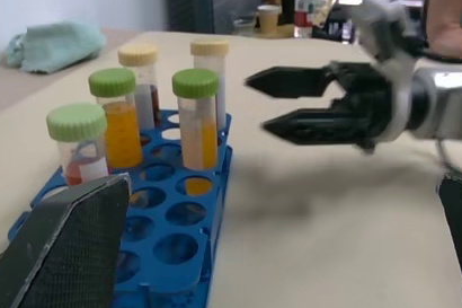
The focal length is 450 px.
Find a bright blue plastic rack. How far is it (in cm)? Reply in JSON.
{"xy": [169, 242], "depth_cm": 27.7}
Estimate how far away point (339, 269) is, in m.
0.32
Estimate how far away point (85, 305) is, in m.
0.07
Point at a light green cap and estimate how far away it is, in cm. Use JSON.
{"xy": [74, 123], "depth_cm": 25.8}
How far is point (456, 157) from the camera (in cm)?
44.4
